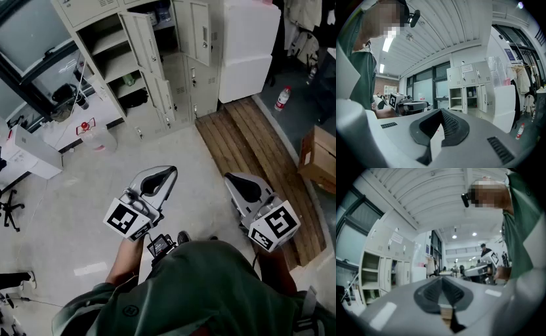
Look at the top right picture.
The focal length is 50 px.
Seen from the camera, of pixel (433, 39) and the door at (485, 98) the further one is pixel (433, 39).
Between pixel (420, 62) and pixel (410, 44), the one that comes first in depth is pixel (410, 44).
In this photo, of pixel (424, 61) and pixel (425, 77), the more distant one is pixel (425, 77).
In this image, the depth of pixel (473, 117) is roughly 0.06 m.
